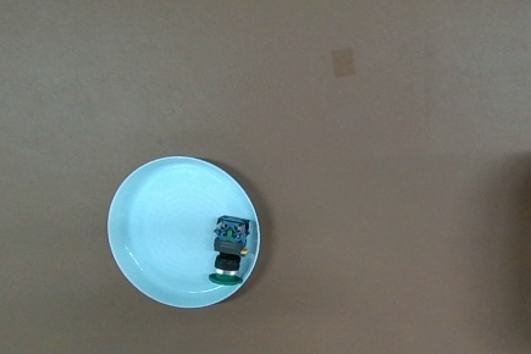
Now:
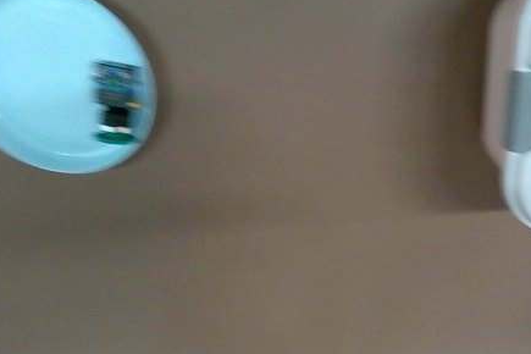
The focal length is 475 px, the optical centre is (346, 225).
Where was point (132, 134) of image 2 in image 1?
[238, 276]
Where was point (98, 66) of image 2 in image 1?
[218, 220]
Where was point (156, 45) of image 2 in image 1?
[267, 204]
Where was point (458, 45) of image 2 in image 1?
[528, 205]
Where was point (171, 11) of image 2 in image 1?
[282, 178]
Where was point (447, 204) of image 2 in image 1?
[523, 350]
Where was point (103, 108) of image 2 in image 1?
[217, 254]
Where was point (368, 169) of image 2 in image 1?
[445, 313]
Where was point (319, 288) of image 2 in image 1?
out of view
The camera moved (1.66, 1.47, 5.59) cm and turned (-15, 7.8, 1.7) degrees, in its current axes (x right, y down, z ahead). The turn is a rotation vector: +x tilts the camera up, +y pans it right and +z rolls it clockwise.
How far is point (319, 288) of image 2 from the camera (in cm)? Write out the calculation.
Match in image 1: out of view, so can't triangulate
Depth by eye ≈ 61.4 cm
